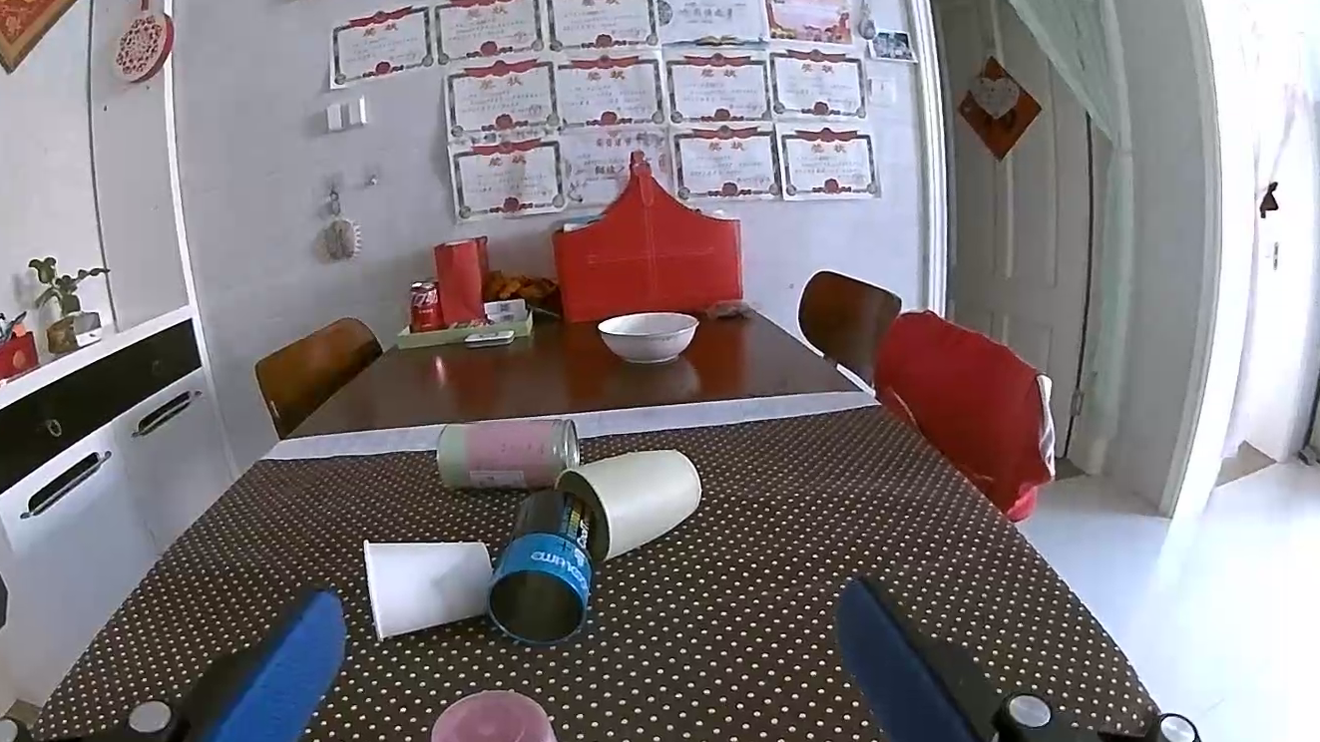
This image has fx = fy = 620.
With pixel columns counted from the left edge, is the centre column minus the white paper cup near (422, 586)'s column negative or positive? positive
If the frame stays fixed, which way must the picture move to put the white paper cup in the centre, left or right? right
